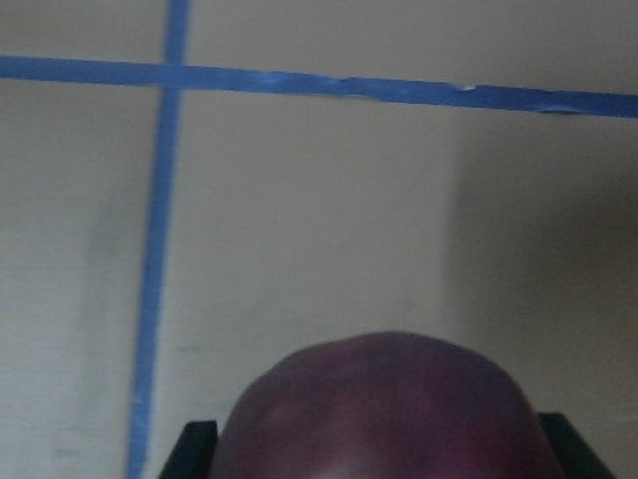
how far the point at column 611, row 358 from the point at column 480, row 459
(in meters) Straight line: 0.177 m.
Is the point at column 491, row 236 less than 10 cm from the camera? No
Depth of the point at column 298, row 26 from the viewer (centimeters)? Roughly 27.0 cm.
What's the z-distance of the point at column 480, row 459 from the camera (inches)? The depth is 5.0 in.
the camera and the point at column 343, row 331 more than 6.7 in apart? Yes
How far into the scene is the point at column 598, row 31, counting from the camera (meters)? Somewhere near 0.266 m.
